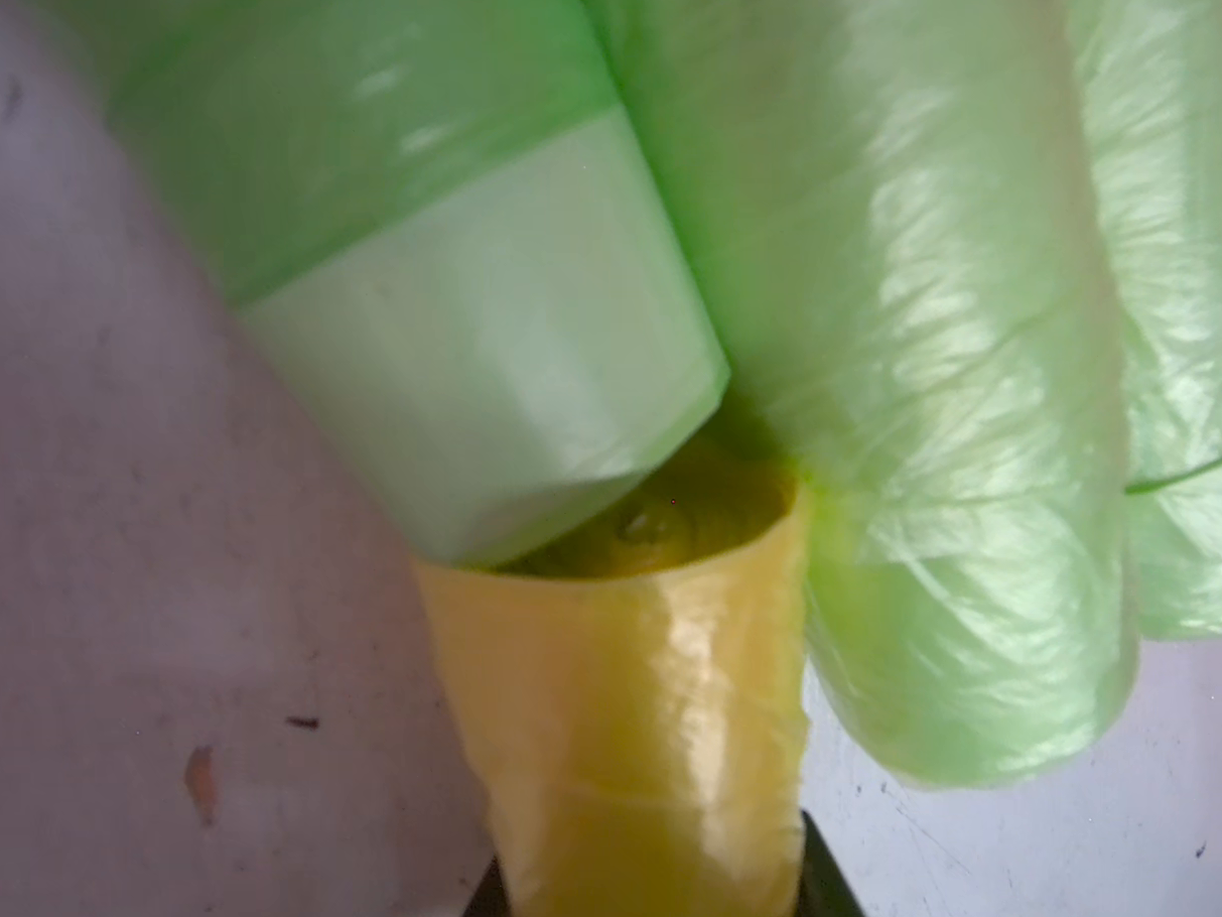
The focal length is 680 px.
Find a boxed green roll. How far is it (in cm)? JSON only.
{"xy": [834, 33], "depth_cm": 5.4}
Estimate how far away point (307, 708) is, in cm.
8.6
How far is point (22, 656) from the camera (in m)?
0.071
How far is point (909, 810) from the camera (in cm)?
15.3
